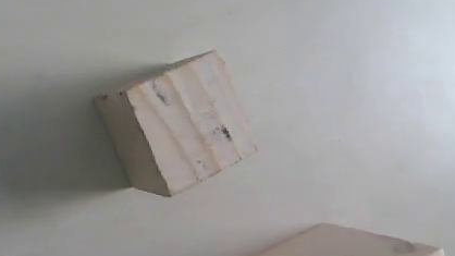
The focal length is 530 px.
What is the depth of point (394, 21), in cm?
34.1
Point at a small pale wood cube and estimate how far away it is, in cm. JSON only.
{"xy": [177, 125], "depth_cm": 22.9}
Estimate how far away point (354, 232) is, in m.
0.300
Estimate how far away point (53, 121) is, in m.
0.257
